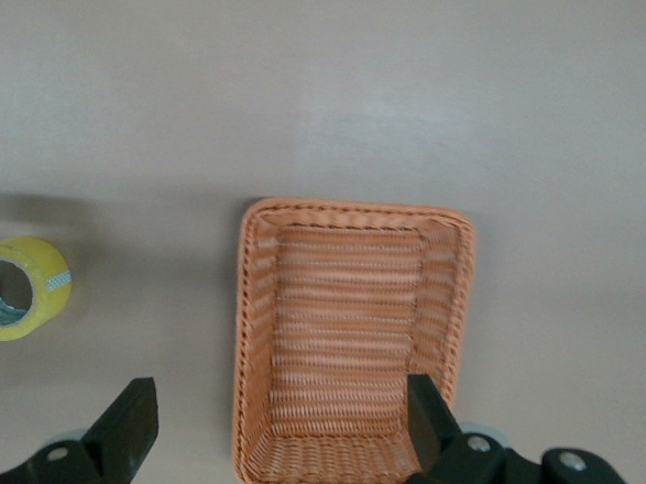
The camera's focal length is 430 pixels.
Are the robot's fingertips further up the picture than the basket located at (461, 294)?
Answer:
No
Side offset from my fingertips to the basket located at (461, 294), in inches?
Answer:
Right 6.9 inches
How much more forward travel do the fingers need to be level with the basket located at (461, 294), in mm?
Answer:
Approximately 287 millimetres
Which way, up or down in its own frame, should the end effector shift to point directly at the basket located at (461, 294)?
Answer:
Down
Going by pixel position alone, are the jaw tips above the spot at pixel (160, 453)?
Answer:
Yes
